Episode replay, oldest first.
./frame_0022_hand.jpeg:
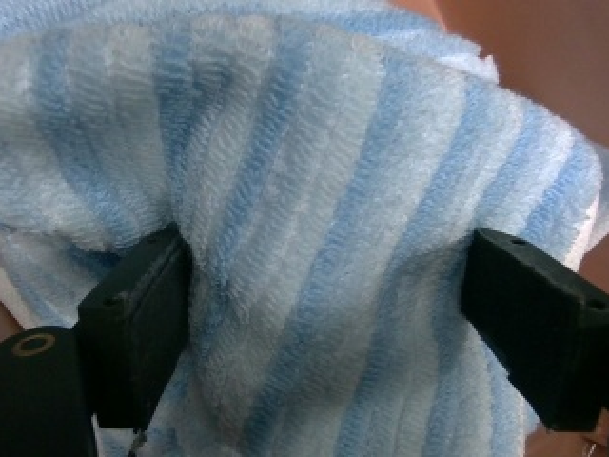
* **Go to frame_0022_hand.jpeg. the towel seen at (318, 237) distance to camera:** 0.09 m
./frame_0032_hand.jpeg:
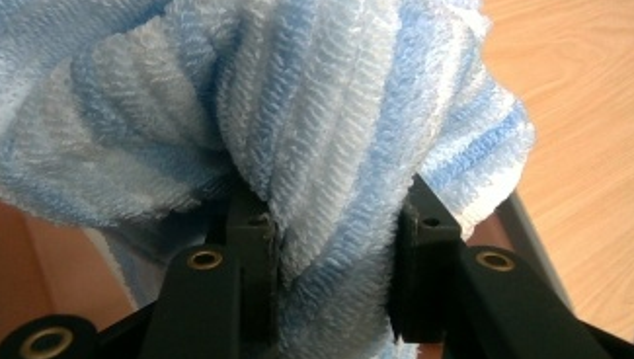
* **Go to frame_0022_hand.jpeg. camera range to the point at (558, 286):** 0.07 m
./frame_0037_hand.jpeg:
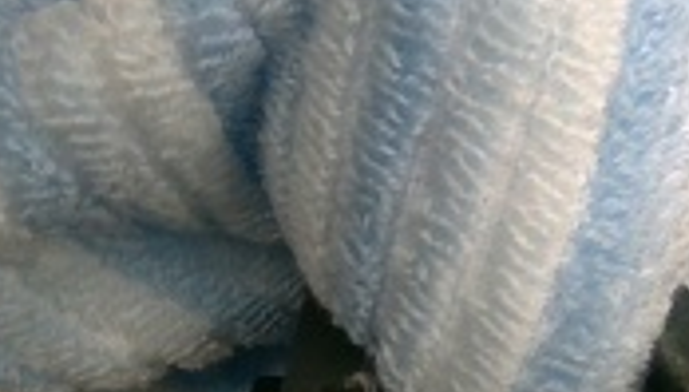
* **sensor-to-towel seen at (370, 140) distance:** 0.08 m
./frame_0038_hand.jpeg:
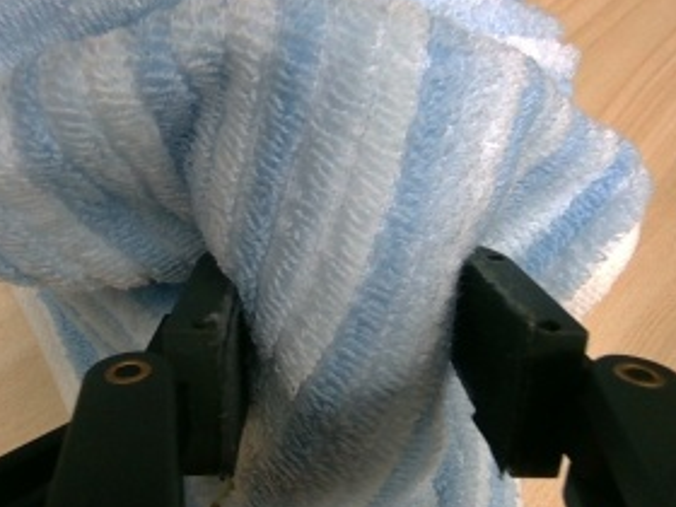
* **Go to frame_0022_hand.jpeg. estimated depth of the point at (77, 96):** 0.08 m
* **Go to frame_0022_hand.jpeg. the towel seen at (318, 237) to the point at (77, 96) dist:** 0.06 m
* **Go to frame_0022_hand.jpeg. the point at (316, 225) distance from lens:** 0.09 m
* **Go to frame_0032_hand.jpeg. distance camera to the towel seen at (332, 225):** 0.08 m
